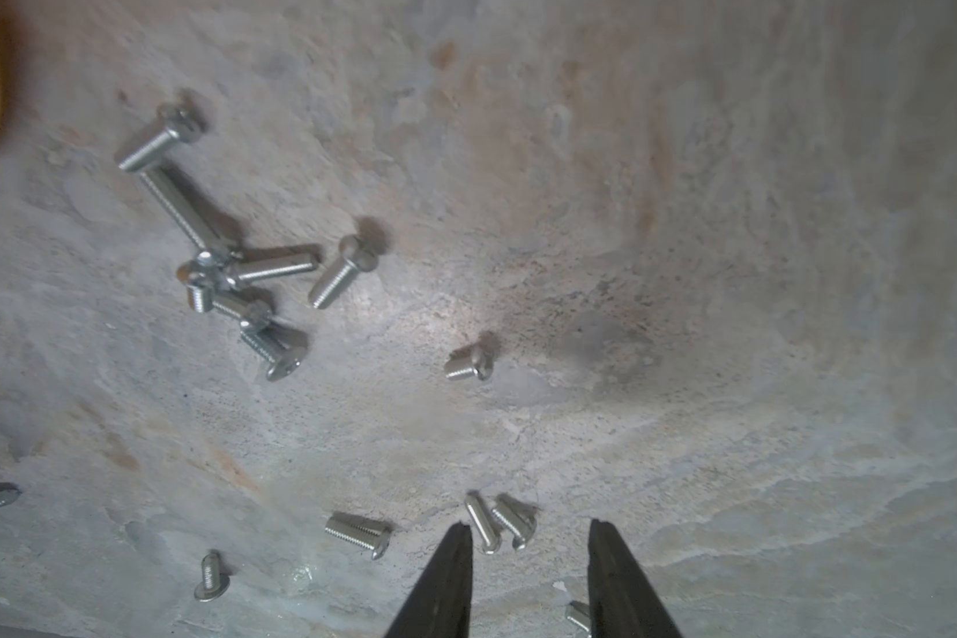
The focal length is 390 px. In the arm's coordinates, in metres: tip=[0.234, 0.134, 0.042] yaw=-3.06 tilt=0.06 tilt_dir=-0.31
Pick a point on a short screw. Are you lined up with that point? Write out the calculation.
Short screw: at (213, 580)
Going straight down, the gripper lands at: (539, 437)
Offset right in the picture: about -0.138 m
Offset up in the picture: about -0.079 m
Picture right, in the arm's axes = (cos(yaw), sin(yaw)) = (cos(-3.06), sin(-3.06)) = (-0.997, -0.082)
Picture up, in the arm's axes = (-sin(yaw), cos(yaw)) = (0.082, -0.997)
Move = offset right * picture right + offset up * picture up = -0.138 * (-0.997, -0.082) + (-0.079) * (0.082, -0.997) = (0.131, 0.090) m
New position = tip + move = (0.234, 0.134) + (0.131, 0.090) = (0.365, 0.224) m
Length of the move = sqrt(0.131^2 + 0.090^2) = 0.159 m
Lined up (within 0.02 m)? 0.159 >= 0.02, so no
